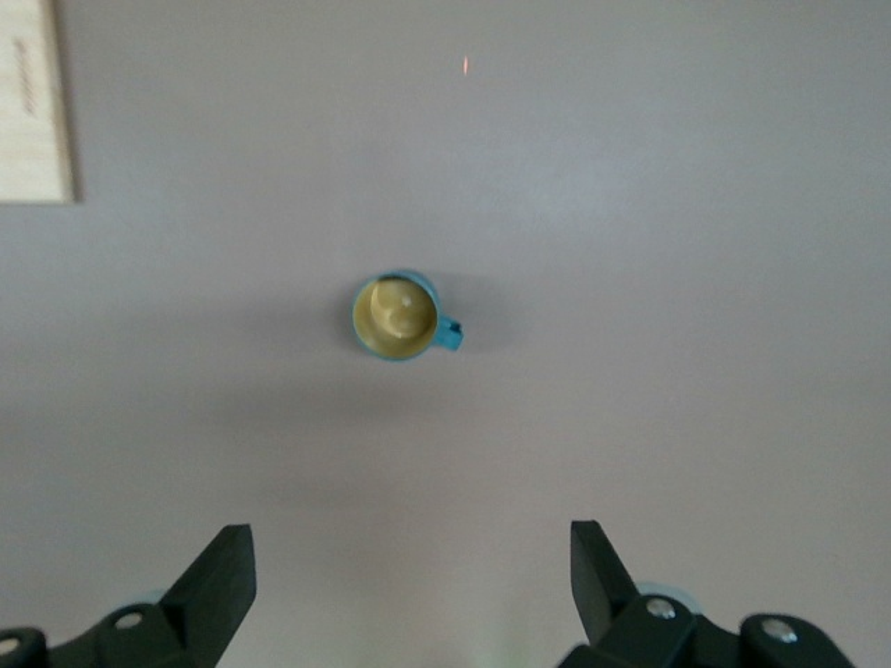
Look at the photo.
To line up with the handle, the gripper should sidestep right.
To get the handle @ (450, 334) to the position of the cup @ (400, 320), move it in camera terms 5.3 cm to the left, 1.5 cm up and 1.9 cm forward.
